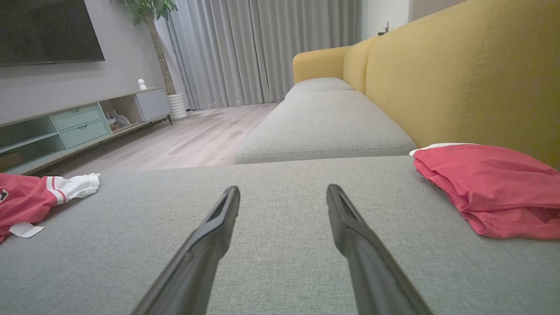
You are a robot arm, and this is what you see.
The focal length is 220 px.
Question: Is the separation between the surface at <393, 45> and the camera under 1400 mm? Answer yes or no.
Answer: yes

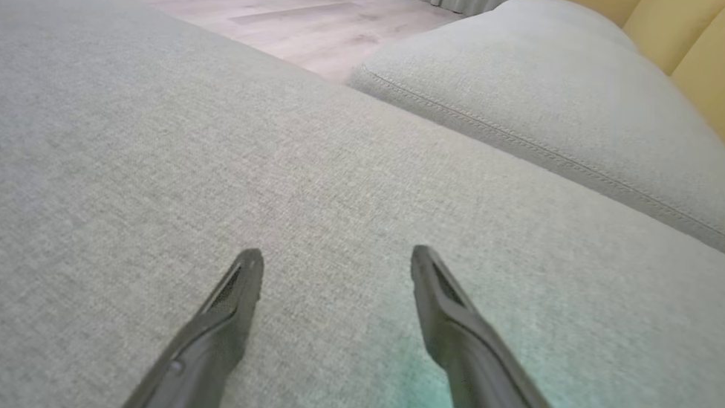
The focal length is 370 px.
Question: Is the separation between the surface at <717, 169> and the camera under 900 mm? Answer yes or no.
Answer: yes

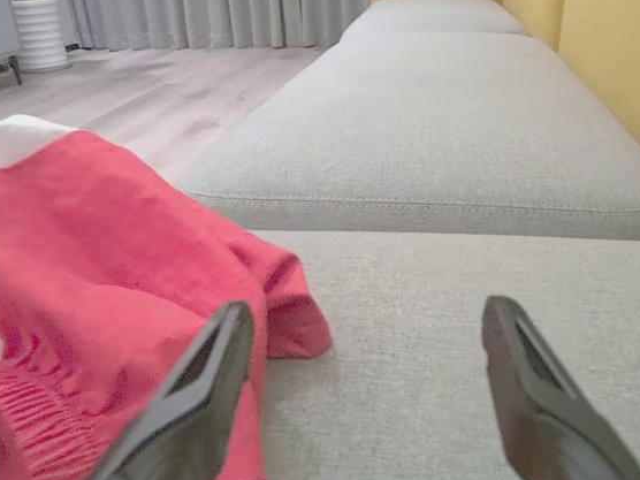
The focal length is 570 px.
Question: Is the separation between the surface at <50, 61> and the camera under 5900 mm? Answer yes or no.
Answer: yes

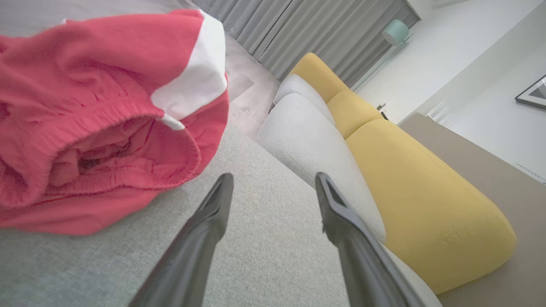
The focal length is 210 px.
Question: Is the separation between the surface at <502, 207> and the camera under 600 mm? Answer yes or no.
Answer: no

